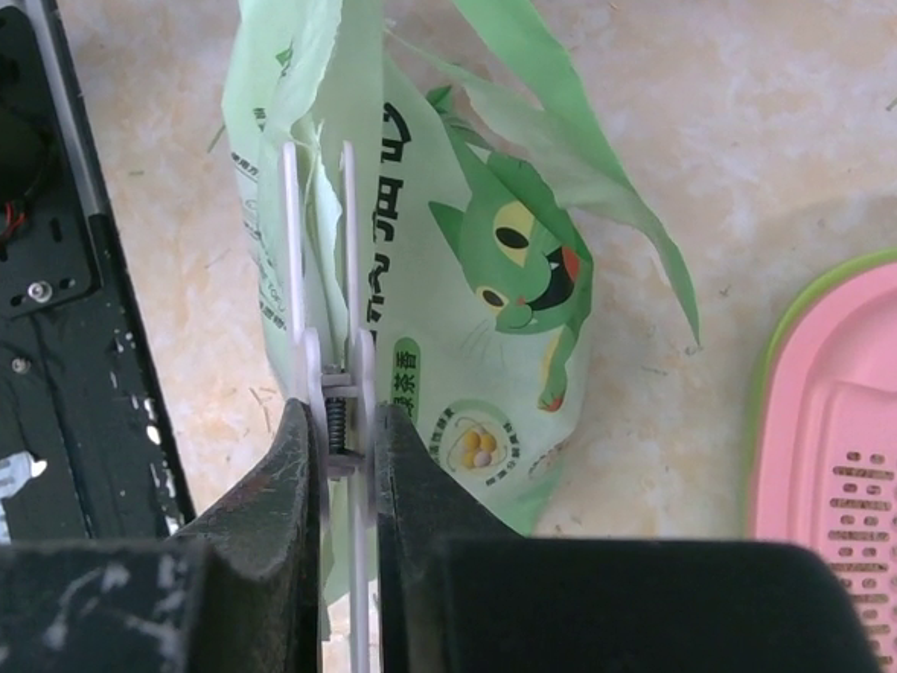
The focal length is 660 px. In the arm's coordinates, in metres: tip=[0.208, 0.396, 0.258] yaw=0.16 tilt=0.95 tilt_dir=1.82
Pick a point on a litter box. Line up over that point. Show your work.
Litter box: at (884, 326)
Going straight down, the gripper lands at: (417, 390)
Offset right in the image ≈ 0.193 m
Offset up in the image ≈ 0.030 m
Image right, in the arm's axes = (cos(yaw), sin(yaw)) = (cos(0.16), sin(0.16)) = (0.987, 0.159)
Image up, in the arm's axes = (-sin(yaw), cos(yaw)) = (-0.159, 0.987)
Move = offset right × image right + offset up × image up = 0.193 × (0.987, 0.159) + 0.030 × (-0.159, 0.987) = (0.186, 0.060) m
New position = tip + move = (0.208, 0.396) + (0.186, 0.060) = (0.394, 0.456) m
Distance to move = √(0.186² + 0.060²) = 0.195 m
Lined up to begin with (within 0.02 m)? 0.195 ≥ 0.02, so no
